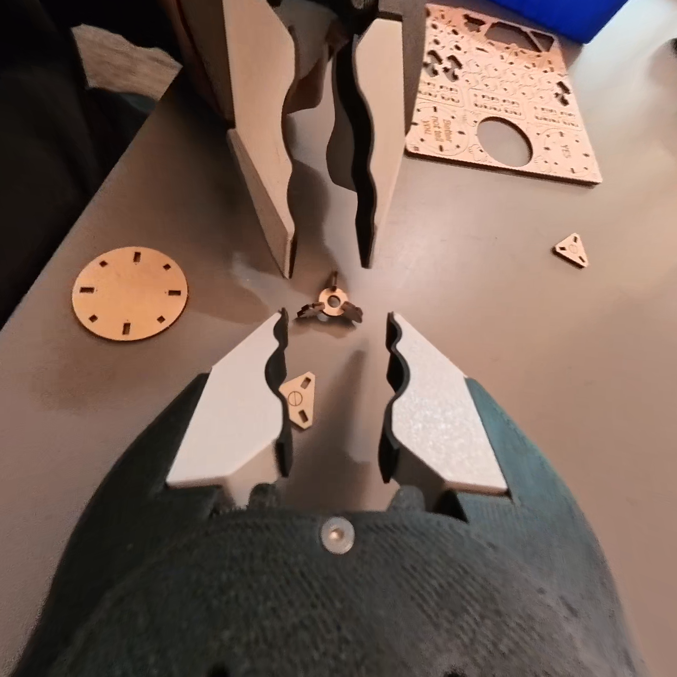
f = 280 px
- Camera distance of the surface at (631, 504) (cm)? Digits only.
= 17.6
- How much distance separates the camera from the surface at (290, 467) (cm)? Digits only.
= 7.8
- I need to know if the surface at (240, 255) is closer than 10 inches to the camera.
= Yes
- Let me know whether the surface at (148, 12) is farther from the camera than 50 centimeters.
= No
